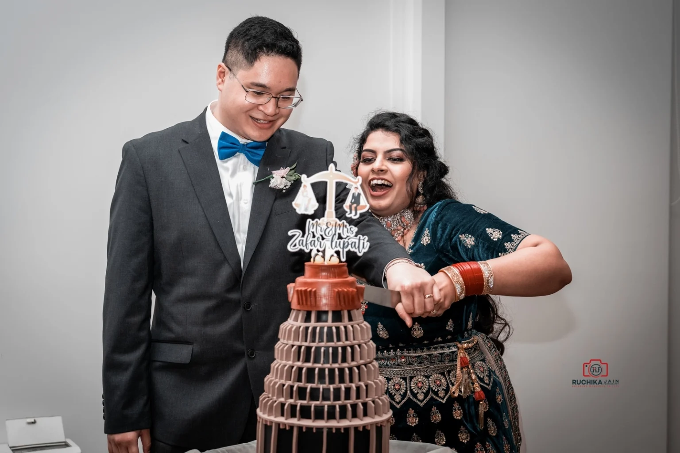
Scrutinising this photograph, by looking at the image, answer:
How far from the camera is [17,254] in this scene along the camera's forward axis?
2750 millimetres

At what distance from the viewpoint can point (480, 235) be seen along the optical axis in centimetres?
202

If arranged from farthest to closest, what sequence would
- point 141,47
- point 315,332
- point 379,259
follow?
point 141,47 > point 379,259 > point 315,332

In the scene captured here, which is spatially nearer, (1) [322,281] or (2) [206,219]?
(1) [322,281]

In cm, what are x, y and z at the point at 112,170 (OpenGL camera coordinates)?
(-102, 25, -290)

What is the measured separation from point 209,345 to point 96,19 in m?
1.73

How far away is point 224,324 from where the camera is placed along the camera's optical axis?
1885 mm

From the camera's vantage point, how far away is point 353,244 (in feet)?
4.95

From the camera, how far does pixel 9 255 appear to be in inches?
108

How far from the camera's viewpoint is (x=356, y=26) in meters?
3.34

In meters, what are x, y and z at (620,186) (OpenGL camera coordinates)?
(1.63, 0.24, -3.74)

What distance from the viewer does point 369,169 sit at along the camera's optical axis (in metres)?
2.34

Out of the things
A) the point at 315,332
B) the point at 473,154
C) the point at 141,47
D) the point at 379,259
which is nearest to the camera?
the point at 315,332

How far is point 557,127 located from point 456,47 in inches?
29.5

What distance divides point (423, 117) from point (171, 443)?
206cm

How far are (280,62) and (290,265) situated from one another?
61cm

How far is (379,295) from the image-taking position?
5.41 ft

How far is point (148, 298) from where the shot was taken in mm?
1954

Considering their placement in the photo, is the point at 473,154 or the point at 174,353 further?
the point at 473,154

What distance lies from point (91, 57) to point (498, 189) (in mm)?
2189

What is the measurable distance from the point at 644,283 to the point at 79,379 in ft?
10.2

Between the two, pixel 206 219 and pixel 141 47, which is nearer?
pixel 206 219

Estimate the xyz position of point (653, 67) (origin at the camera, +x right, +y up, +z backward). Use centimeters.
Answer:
(180, 91, -370)
